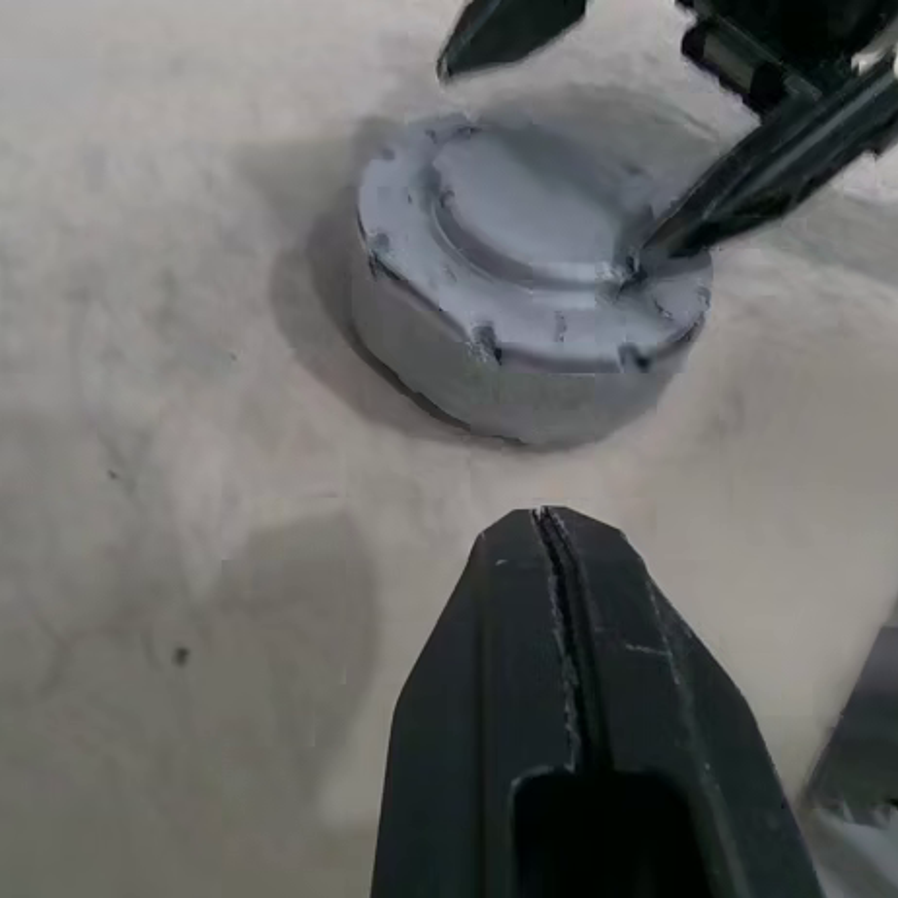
Do you know how wide the round grey motor housing is? Answer: 8.4 cm.
